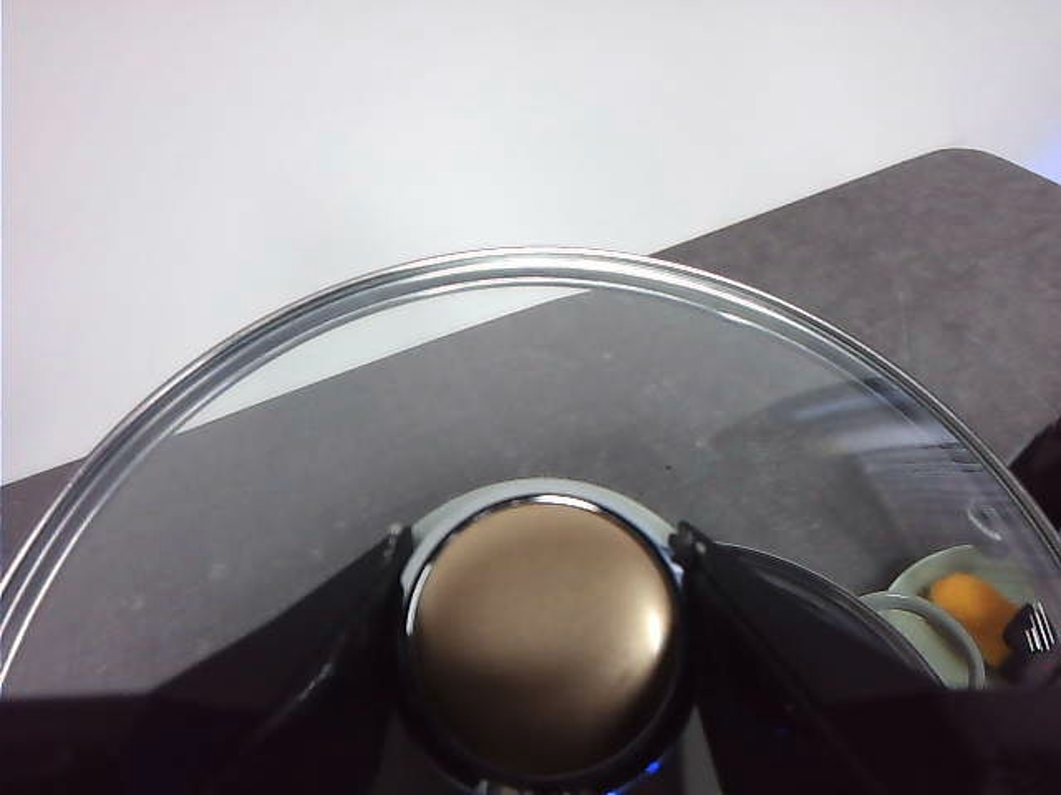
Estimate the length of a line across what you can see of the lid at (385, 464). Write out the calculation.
Actual span ~ 21.2 cm
Endpoints: (64, 492), (954, 417)
Apparent span = sqrt((954 - 64)**2 + (492 - 417)**2) = 893 px
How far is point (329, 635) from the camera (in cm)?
9.2
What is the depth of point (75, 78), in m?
0.555
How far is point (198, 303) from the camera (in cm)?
68.9
